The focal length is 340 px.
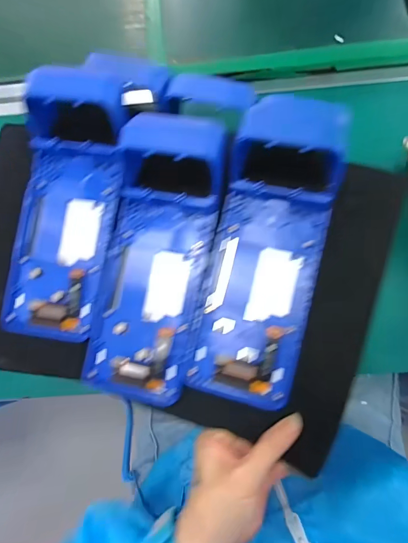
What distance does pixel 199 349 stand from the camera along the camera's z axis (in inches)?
10.61

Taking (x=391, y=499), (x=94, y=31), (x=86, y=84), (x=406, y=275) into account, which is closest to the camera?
(x=391, y=499)

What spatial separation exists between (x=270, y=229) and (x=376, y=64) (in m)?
0.249

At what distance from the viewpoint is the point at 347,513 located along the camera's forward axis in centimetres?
24.7

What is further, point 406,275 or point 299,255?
point 406,275

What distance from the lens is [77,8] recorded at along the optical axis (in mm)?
763

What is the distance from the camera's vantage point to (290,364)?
0.254 meters

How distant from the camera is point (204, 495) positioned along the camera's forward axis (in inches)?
9.40

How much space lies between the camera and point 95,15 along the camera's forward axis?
2.558 feet

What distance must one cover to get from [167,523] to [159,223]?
0.233m

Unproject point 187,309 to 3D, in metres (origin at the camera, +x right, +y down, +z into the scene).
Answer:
(-0.013, 0.031, 0.276)

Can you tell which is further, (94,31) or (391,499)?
(94,31)

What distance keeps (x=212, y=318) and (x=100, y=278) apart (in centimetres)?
10.1

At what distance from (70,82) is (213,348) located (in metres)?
0.241

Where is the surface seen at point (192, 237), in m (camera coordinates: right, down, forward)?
(-0.010, -0.029, 0.286)

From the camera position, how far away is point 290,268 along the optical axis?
0.883 feet

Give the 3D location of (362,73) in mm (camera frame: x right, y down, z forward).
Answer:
(170, -212, 365)

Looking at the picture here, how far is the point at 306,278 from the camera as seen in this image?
0.264 m

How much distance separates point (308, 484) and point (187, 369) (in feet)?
0.472

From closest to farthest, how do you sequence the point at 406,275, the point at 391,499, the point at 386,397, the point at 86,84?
the point at 391,499
the point at 86,84
the point at 406,275
the point at 386,397

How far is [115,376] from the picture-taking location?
0.274 metres

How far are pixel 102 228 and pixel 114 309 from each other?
7.0 centimetres
